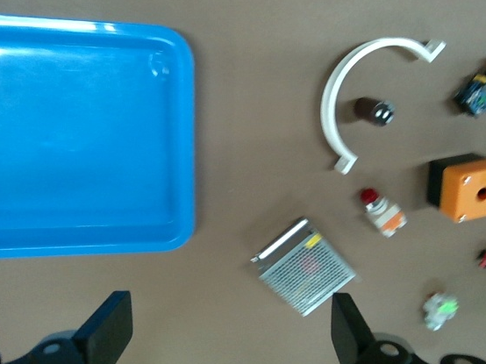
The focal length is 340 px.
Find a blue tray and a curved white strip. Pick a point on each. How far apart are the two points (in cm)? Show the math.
Blue tray: at (81, 104), depth ≈ 38.2 cm
Curved white strip: at (426, 52), depth ≈ 40.7 cm
Difference in the image plane ≈ 41.0 cm
Depth difference = 40.7 − 38.2 = 2.5 cm
Straight-line distance = √(difference in the image plane² + depth difference²) = √(41.0² + 2.5²) = 41.1 cm
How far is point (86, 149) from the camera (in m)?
0.401
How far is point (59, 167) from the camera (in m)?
0.402
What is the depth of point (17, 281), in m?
0.447
